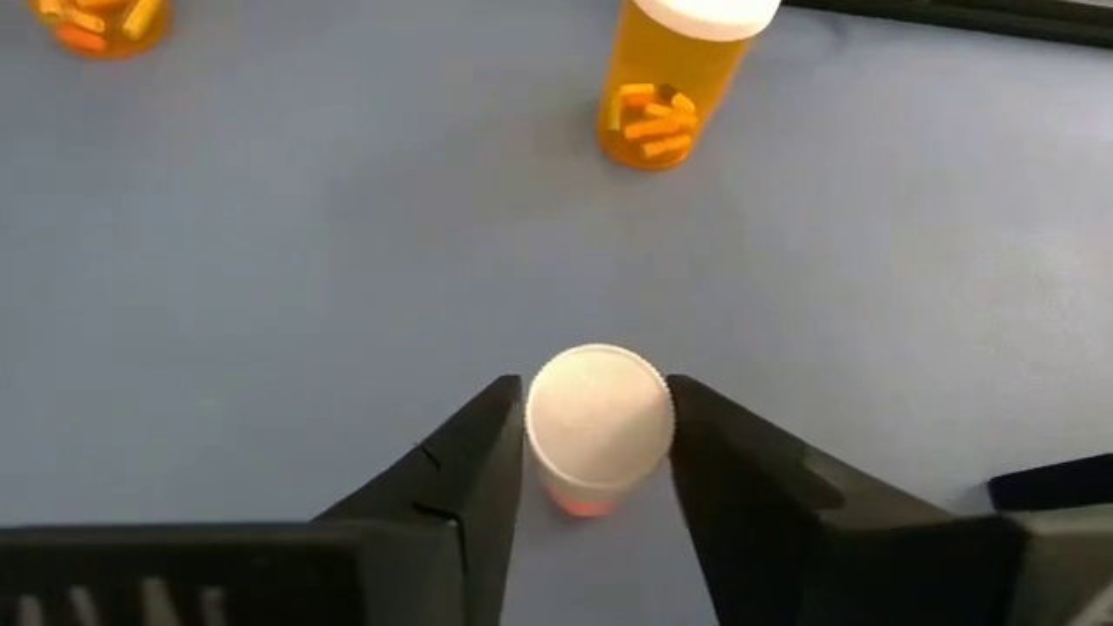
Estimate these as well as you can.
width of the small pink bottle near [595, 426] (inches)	1
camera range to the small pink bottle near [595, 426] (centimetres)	10
